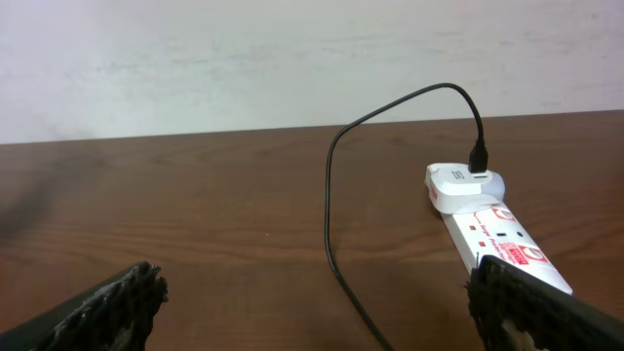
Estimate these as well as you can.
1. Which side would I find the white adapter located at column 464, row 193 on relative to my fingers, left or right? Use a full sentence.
Compared with the jaws, the white adapter located at column 464, row 193 is off to the right.
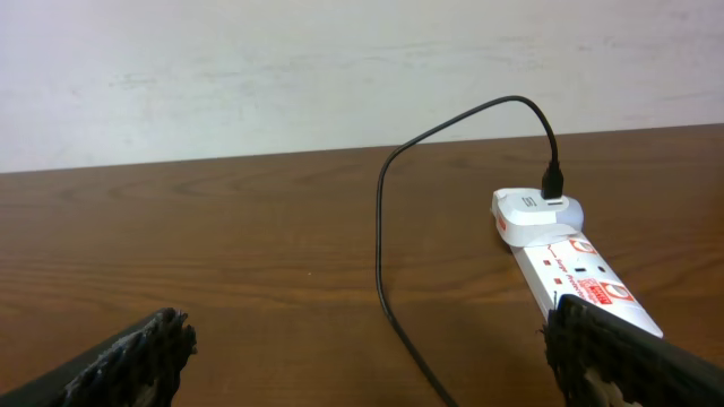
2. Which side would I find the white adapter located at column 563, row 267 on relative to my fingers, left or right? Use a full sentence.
Compared with the jaws, the white adapter located at column 563, row 267 is off to the right.
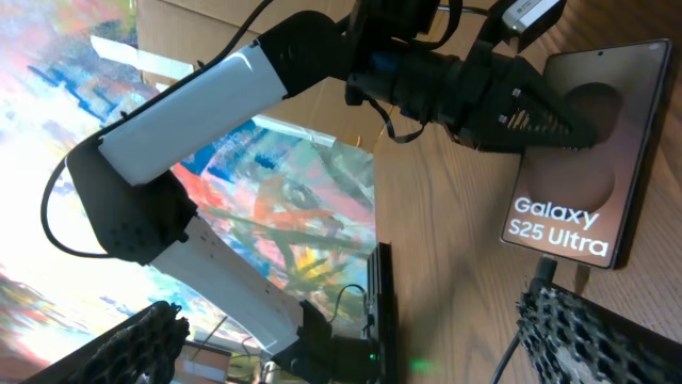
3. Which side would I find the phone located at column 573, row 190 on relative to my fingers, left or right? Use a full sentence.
Compared with the jaws, the phone located at column 573, row 190 is off to the right.
